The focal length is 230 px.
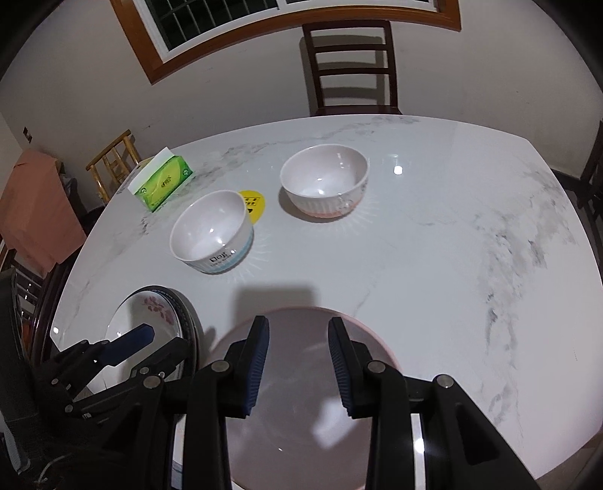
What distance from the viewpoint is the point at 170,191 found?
459 millimetres

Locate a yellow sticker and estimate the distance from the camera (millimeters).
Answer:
[256, 204], 364 millimeters

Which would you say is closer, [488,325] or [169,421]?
[169,421]

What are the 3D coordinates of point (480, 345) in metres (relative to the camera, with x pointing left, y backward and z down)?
(-0.190, -0.174, 0.101)

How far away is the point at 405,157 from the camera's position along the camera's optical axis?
0.36 meters

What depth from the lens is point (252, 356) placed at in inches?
3.25

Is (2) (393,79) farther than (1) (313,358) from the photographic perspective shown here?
Yes

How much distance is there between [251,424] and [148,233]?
1.340ft

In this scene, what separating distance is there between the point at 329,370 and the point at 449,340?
0.13m

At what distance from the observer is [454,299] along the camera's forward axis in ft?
0.69

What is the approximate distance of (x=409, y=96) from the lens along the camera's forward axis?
845 mm

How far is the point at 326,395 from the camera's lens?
183mm

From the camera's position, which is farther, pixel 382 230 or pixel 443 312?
pixel 382 230

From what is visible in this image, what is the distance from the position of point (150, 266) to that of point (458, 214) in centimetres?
49.8

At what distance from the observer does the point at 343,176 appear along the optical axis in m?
0.33

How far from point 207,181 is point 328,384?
43.4cm

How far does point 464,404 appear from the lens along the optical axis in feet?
0.16

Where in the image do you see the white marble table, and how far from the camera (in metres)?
(452,245), 0.248 metres

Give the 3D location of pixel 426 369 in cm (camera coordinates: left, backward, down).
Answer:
(-12.4, -17.9, 11.9)

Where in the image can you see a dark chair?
[352,68]
